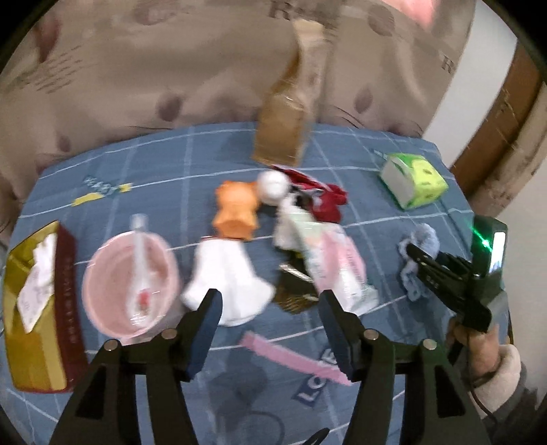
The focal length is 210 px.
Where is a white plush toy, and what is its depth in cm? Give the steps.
Pixel: (272, 182)
Opposite edges: (272, 205), (274, 170)
Span in the image = sqrt((274 - 272)^2 + (205 - 170)^2) = 35 px
Actual span: about 4.3 cm
Depth = focal length * actual span / span in the image = 210 * 4.3 / 35 = 25.8 cm
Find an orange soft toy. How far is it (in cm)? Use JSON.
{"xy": [238, 201], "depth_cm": 24.5}
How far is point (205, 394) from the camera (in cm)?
16.0
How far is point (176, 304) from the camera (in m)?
0.157
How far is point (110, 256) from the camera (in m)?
0.160
